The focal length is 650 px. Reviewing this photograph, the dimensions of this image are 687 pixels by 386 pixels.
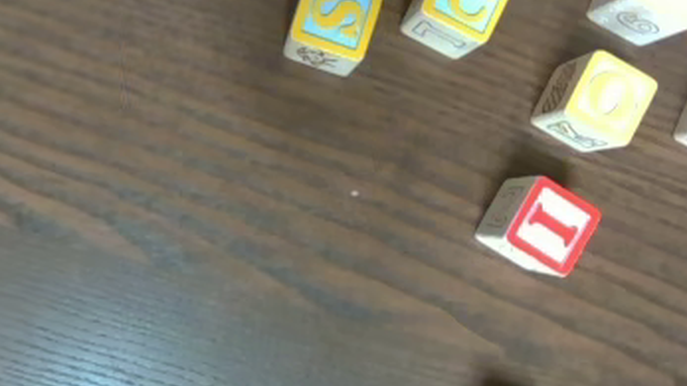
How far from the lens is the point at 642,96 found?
0.901 feet

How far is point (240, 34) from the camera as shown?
274 mm

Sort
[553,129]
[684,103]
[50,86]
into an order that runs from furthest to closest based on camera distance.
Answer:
1. [684,103]
2. [553,129]
3. [50,86]

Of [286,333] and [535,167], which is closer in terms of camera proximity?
[286,333]

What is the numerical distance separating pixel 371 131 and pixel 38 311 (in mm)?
162

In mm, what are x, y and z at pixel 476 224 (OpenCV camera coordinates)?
(57, 14, 293)

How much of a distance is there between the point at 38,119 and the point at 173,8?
0.074m

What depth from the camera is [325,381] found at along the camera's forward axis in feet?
0.914

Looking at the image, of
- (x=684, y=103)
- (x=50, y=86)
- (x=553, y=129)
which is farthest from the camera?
(x=684, y=103)

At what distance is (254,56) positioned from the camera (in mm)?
275

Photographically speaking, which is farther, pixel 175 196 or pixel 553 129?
pixel 553 129

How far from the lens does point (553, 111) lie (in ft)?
0.918

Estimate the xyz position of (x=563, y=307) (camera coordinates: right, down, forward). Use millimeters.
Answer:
(96, 51, 300)

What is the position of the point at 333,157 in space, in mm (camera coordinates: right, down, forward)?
(-5, -15, 281)

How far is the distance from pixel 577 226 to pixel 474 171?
48mm

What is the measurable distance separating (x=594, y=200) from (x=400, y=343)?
107mm

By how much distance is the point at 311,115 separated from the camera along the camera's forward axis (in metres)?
0.279

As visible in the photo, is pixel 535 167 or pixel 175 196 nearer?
pixel 175 196

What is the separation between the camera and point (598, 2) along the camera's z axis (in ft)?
0.970

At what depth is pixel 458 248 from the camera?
0.291 m

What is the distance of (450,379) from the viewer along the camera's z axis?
0.949 feet

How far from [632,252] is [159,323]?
212 mm

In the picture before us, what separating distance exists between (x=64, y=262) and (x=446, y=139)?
0.173 metres
